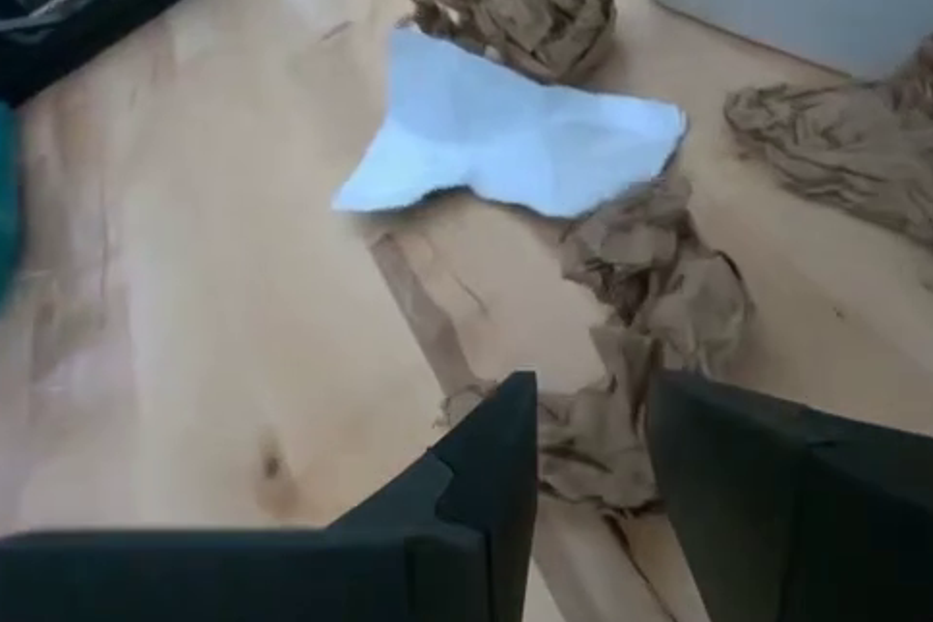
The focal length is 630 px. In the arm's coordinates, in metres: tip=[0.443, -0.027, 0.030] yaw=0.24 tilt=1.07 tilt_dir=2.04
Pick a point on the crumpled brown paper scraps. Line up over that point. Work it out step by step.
Crumpled brown paper scraps: pixel (653, 331)
Where the gripper would land: (625, 443)
Offset right in the image ≈ 0.011 m
Offset up in the image ≈ 0.016 m
Image right, in the arm's axes = (cos(yaw), sin(yaw)) = (cos(0.24), sin(0.24)) = (0.971, 0.238)
Image up, in the arm's axes = (-sin(yaw), cos(yaw)) = (-0.238, 0.971)
Move = offset right · image right + offset up · image up = 0.011 · (0.971, 0.238) + 0.016 · (-0.238, 0.971) = (0.007, 0.018) m
Target = tip + move = (0.443, -0.027) + (0.007, 0.018) = (0.450, -0.009) m
Length of the move = √(0.007² + 0.018²) = 0.019 m
Lined up already (within 0.02 m)? 0.019 < 0.02, so yes
